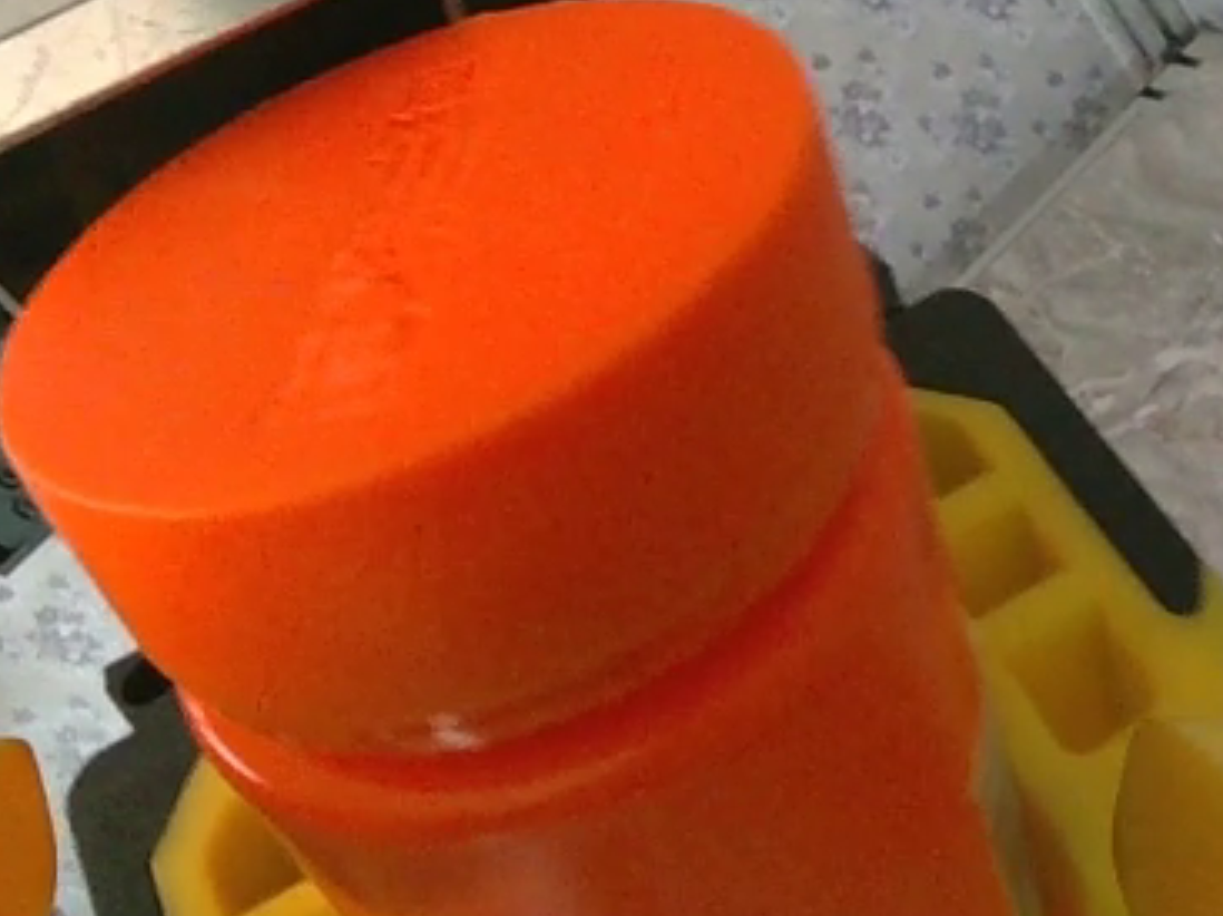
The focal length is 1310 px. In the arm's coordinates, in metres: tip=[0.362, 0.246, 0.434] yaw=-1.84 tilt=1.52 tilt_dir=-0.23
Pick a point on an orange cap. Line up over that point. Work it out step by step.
Orange cap: at (446, 349)
Going straight down, the gripper lands at: (583, 793)
Gap right in the image ≈ 0.024 m (as if seen from straight overhead; perspective puts the point's pixel left of the landing spot)
Gap up in the image ≈ -0.014 m (as if seen from straight overhead; perspective puts the point's pixel above the landing spot)
Image right, in the arm's axes = (cos(yaw), sin(yaw)) = (cos(-1.84), sin(-1.84)) = (-0.266, -0.964)
Image up, in the arm's axes = (-sin(yaw), cos(yaw)) = (0.964, -0.266)
Move = gap right × image right + gap up × image up = 0.024 × (-0.266, -0.964) + (-0.014) × (0.964, -0.266) = (-0.020, -0.019) m
Goal = tip + move = (0.362, 0.246) + (-0.020, -0.019) = (0.342, 0.227) m
Length of the move = √((-0.020)² + (-0.019)²) = 0.028 m
Lined up before the move (within 0.02 m)? 0.028 ≥ 0.02, so no
